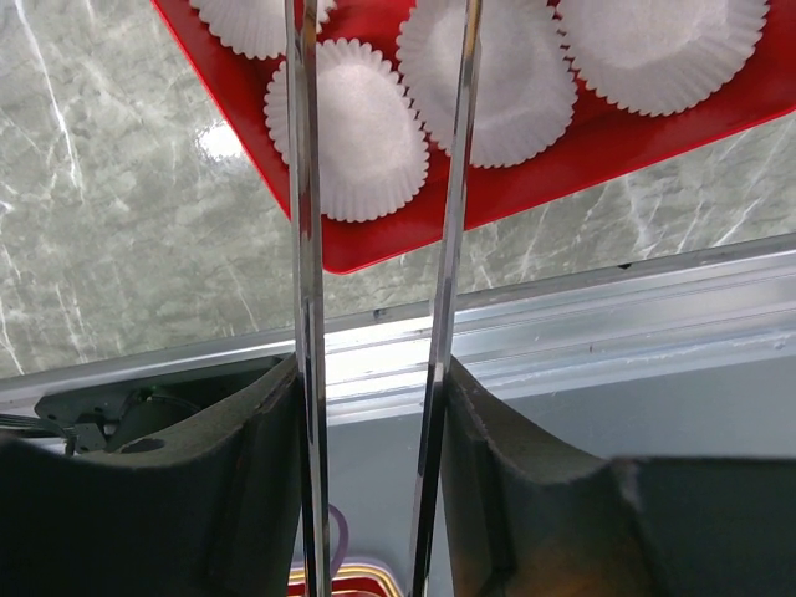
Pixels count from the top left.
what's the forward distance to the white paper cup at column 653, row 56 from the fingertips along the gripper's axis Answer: About 14.0 centimeters
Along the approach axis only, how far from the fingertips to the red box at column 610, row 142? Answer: About 10.5 centimeters
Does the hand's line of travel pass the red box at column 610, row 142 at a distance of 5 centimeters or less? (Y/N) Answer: N
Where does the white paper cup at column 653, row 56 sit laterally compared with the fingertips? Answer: Right by 11.8 centimeters
